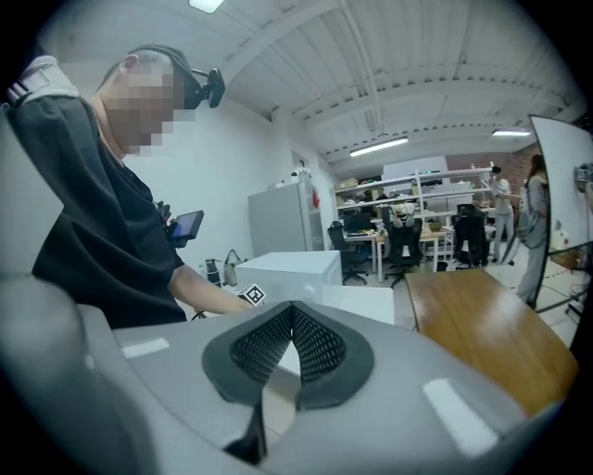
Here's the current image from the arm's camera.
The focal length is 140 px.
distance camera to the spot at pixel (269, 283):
0.56 meters
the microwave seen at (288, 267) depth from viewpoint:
0.54 meters
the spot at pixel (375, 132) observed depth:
2.35 meters
